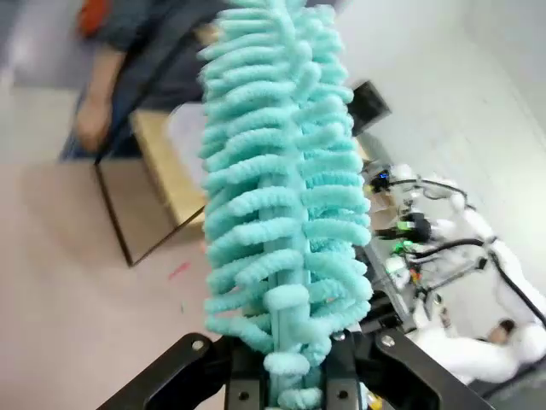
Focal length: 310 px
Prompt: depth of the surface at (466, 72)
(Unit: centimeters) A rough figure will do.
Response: 324 centimeters

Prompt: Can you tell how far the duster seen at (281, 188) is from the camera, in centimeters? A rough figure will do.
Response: 10 centimeters

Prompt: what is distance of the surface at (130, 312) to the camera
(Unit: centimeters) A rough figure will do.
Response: 45 centimeters

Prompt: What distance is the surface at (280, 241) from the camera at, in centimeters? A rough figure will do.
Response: 10 centimeters

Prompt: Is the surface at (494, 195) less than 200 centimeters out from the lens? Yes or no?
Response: No

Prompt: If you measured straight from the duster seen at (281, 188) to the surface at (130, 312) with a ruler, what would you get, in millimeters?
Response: 449 millimeters

